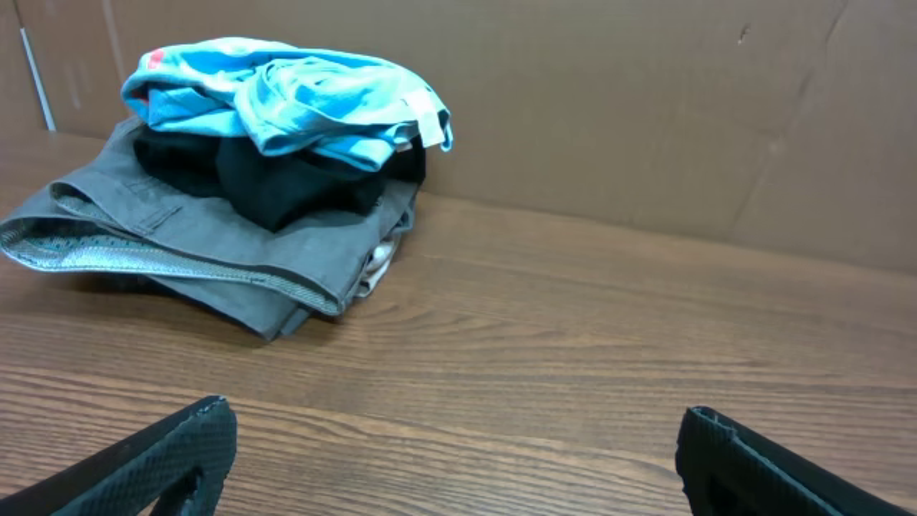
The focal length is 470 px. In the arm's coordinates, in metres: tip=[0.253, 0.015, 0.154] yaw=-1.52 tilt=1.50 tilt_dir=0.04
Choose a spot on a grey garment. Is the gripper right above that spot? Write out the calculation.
Grey garment: at (109, 221)
Where the gripper would land: below the image
Offset right in the image: about -0.220 m
Offset up in the image: about 0.209 m
Image right, in the arm's axes = (cos(yaw), sin(yaw)) = (cos(-1.52), sin(-1.52)) = (0.051, -0.999)
Image up, in the arm's axes = (-sin(yaw), cos(yaw)) = (0.999, 0.051)
Move = offset right * image right + offset up * image up = -0.220 * (0.051, -0.999) + 0.209 * (0.999, 0.051) = (0.198, 0.230) m
Goal = tip + move = (0.253, 0.015) + (0.198, 0.230) = (0.451, 0.245) m
Length of the move = sqrt(0.198^2 + 0.230^2) = 0.303 m
Lined up (within 0.02 m)? 0.303 >= 0.02, so no
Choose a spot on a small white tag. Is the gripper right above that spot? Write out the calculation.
Small white tag: at (419, 101)
Where the gripper would land: below the image
Offset right in the image: about -0.034 m
Offset up in the image: about 0.331 m
Image right, in the arm's axes = (cos(yaw), sin(yaw)) = (cos(-1.52), sin(-1.52)) = (0.051, -0.999)
Image up, in the arm's axes = (-sin(yaw), cos(yaw)) = (0.999, 0.051)
Move = offset right * image right + offset up * image up = -0.034 * (0.051, -0.999) + 0.331 * (0.999, 0.051) = (0.329, 0.051) m
Goal = tip + move = (0.253, 0.015) + (0.329, 0.051) = (0.582, 0.066) m
Length of the move = sqrt(0.329^2 + 0.051^2) = 0.333 m
Lined up (within 0.02 m)? 0.333 >= 0.02, so no
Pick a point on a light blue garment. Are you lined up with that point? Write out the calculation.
Light blue garment: at (325, 101)
Where the gripper would land: below the image
Offset right in the image: about -0.096 m
Offset up in the image: about 0.275 m
Image right, in the arm's axes = (cos(yaw), sin(yaw)) = (cos(-1.52), sin(-1.52)) = (0.051, -0.999)
Image up, in the arm's axes = (-sin(yaw), cos(yaw)) = (0.999, 0.051)
Move = offset right * image right + offset up * image up = -0.096 * (0.051, -0.999) + 0.275 * (0.999, 0.051) = (0.270, 0.110) m
Goal = tip + move = (0.253, 0.015) + (0.270, 0.110) = (0.523, 0.125) m
Length of the move = sqrt(0.270^2 + 0.110^2) = 0.292 m
Lined up (within 0.02 m)? 0.292 >= 0.02, so no
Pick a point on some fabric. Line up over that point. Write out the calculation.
Fabric: at (275, 188)
Where the gripper would land: below the image
Offset right in the image: about -0.119 m
Offset up in the image: about 0.237 m
Image right, in the arm's axes = (cos(yaw), sin(yaw)) = (cos(-1.52), sin(-1.52)) = (0.051, -0.999)
Image up, in the arm's axes = (-sin(yaw), cos(yaw)) = (0.999, 0.051)
Move = offset right * image right + offset up * image up = -0.119 * (0.051, -0.999) + 0.237 * (0.999, 0.051) = (0.231, 0.131) m
Goal = tip + move = (0.253, 0.015) + (0.231, 0.131) = (0.484, 0.146) m
Length of the move = sqrt(0.231^2 + 0.131^2) = 0.266 m
Lined up before the move (within 0.02 m)? 0.266 >= 0.02, so no
